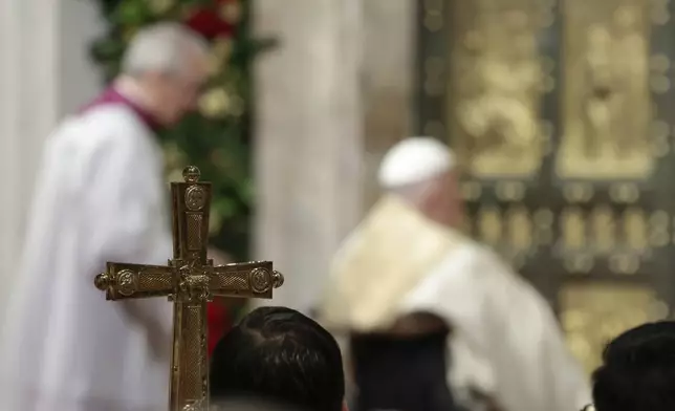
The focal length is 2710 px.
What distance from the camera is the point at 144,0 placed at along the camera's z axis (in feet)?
35.4

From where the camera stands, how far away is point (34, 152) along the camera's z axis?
10.9 meters

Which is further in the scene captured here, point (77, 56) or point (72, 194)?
point (77, 56)

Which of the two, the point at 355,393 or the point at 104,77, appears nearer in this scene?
the point at 355,393

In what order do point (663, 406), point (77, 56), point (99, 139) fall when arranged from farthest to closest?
point (77, 56) > point (99, 139) > point (663, 406)

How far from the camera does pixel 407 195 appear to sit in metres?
9.80

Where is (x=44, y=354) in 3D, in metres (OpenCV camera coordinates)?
(-0.97, 0.49, 8.98)

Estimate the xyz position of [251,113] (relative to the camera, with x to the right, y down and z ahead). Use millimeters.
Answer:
(-384, -407, 12039)

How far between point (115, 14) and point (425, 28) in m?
2.35

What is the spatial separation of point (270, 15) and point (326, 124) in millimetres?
544

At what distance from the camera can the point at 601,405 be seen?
13.7 ft

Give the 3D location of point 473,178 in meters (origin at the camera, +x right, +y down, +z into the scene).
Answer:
(0.65, -0.13, 13.00)

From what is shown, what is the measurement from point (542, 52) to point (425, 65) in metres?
0.57

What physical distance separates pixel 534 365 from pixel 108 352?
1.50m

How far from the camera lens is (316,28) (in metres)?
12.1

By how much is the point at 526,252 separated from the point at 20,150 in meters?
2.98

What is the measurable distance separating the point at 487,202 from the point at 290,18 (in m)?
1.49

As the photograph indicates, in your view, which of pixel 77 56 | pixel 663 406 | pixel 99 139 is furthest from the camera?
pixel 77 56

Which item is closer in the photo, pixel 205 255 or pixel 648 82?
pixel 205 255

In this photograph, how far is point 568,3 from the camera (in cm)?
1293

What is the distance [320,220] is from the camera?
39.7 feet

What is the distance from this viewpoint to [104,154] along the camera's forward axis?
8773mm

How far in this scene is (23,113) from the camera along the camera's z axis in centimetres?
1093
